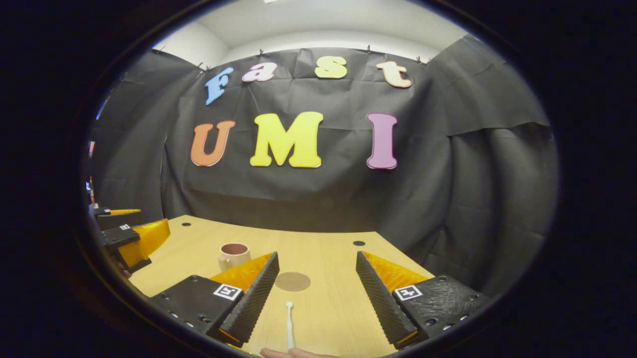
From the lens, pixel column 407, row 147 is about 27.5 inches away.
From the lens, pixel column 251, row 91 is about 30.0 inches away.
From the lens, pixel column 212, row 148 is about 30.2 inches away.
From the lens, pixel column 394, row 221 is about 28.8 inches away.
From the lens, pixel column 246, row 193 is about 29.3 inches away.
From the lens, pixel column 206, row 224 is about 27.1 inches away.
